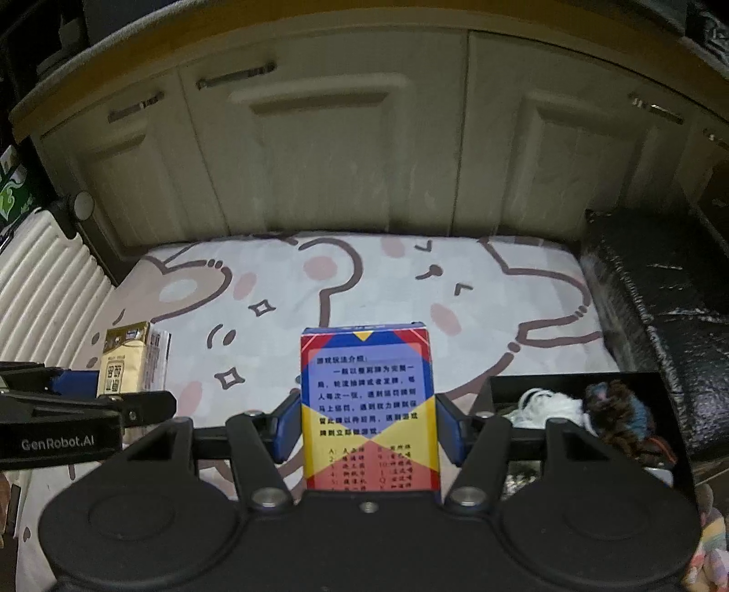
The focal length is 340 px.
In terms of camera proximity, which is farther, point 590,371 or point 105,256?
point 105,256

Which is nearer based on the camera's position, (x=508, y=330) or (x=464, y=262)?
(x=508, y=330)

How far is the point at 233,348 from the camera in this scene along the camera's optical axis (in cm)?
36.2

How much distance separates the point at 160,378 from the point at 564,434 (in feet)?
0.659

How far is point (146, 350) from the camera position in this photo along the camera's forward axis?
0.534 ft

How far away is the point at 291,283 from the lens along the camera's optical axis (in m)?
0.423

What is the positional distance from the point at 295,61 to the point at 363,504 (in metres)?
0.409

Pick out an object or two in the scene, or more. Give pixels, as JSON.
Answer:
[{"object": "black tray", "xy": [664, 396]}]

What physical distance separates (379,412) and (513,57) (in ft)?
1.260

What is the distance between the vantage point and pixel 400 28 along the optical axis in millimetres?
258

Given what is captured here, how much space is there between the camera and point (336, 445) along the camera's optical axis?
0.125 metres

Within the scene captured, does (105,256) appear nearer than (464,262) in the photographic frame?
No

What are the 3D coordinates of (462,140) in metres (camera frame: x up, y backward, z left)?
(0.215, -0.366, -0.111)

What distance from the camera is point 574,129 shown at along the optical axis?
323 mm

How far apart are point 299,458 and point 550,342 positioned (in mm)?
292

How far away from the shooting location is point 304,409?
0.425 ft

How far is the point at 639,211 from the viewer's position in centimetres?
38.2

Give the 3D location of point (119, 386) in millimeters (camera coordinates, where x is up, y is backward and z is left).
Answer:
(-41, -156, 148)
